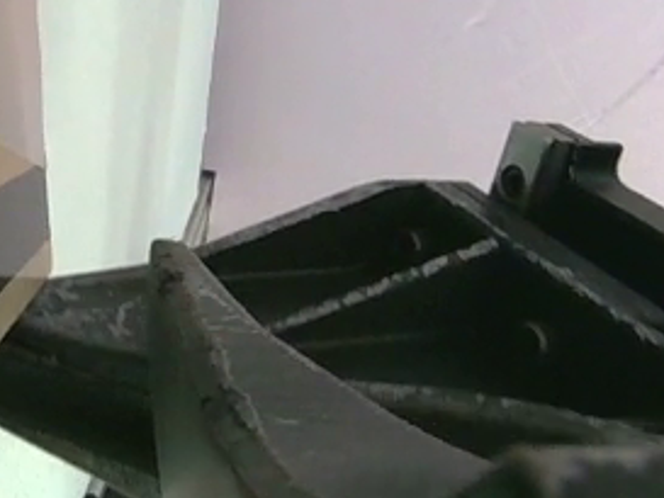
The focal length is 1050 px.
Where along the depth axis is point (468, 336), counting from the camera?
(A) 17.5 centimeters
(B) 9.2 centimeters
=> (A) 17.5 centimeters
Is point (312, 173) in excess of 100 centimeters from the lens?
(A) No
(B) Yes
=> (A) No
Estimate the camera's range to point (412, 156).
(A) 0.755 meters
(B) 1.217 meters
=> (A) 0.755 meters
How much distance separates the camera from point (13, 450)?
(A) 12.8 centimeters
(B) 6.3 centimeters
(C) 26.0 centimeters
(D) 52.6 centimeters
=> (C) 26.0 centimeters
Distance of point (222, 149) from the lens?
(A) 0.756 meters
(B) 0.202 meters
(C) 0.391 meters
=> (A) 0.756 meters
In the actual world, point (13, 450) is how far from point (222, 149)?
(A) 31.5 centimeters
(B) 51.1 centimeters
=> (B) 51.1 centimeters
